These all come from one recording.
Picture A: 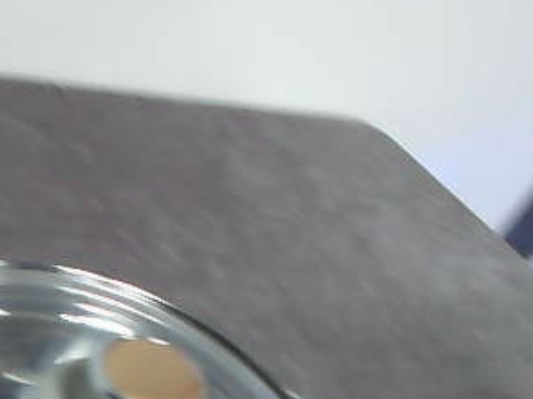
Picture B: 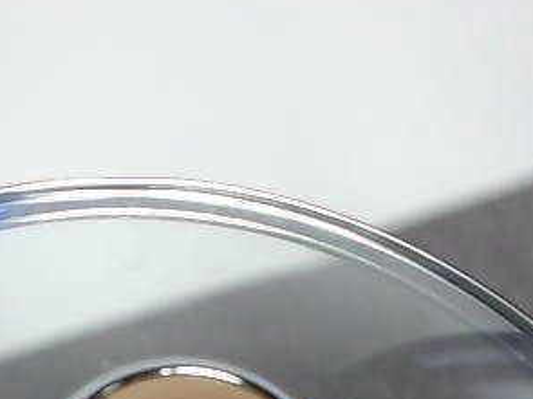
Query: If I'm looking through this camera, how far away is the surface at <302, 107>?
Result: I'd estimate 34.7 in.
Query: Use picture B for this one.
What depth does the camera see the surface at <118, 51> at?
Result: Roughly 29.1 in from the viewpoint.
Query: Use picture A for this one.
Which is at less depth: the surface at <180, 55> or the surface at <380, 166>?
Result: The nearer one is the surface at <180, 55>.
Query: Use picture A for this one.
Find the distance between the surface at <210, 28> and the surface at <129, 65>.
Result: Somewhere around 4.0 in.
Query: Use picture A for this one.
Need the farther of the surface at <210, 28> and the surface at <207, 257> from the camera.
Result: The surface at <210, 28> sits farther back.
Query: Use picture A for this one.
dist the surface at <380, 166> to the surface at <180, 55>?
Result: Best guess: 12.2 in.
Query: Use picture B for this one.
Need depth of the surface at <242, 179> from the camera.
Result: The depth is 34.5 in.
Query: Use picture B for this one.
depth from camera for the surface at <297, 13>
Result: Somewhere near 32.7 in.
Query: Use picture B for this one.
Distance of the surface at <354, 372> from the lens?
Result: Around 27.2 in.
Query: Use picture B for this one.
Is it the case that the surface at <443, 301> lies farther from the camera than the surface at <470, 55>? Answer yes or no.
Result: No.
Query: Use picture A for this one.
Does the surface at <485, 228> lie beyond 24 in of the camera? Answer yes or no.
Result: Yes.
